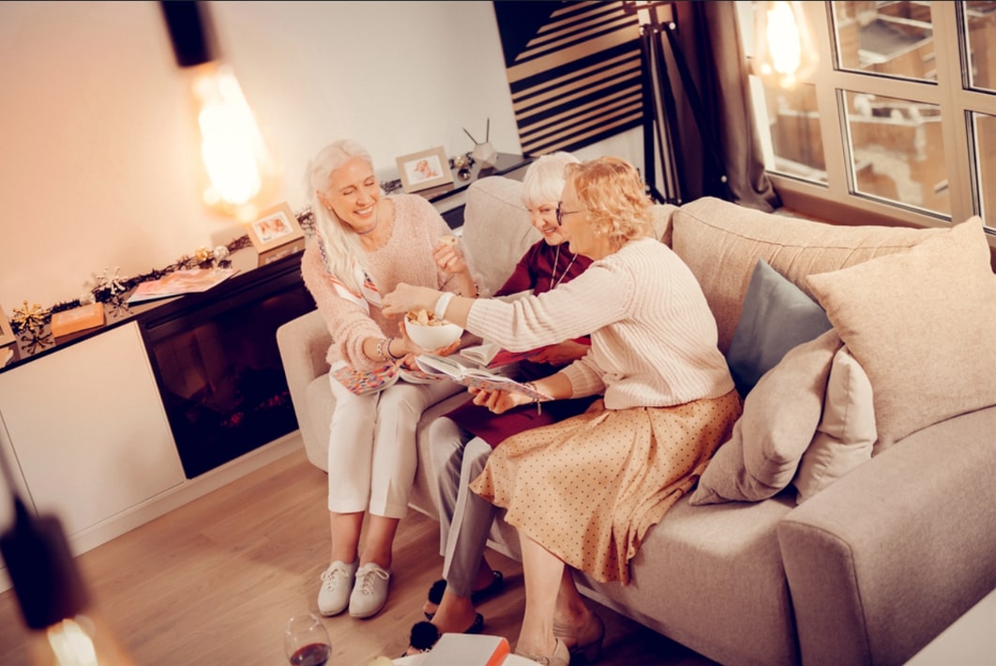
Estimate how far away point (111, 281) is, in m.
3.666
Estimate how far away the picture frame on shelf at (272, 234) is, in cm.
388.5
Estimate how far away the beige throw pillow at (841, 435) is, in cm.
197.2
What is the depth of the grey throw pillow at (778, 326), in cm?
231.1
